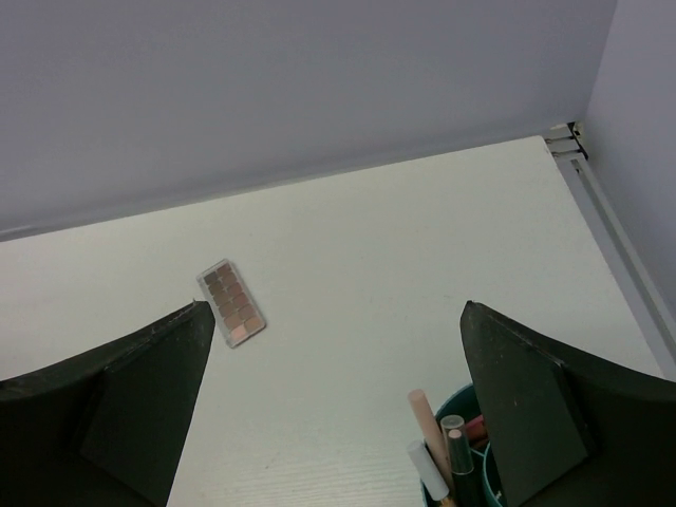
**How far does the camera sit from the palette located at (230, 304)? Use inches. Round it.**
Close to 21 in.

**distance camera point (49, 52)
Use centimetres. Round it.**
Roughly 52 cm from the viewpoint.

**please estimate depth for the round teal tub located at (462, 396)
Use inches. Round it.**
13 in.

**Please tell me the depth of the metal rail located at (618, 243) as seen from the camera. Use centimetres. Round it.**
It's roughly 48 cm from the lens.

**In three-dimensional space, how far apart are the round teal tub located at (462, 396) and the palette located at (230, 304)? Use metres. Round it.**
About 0.32 m, straight-line.

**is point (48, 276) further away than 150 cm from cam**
no

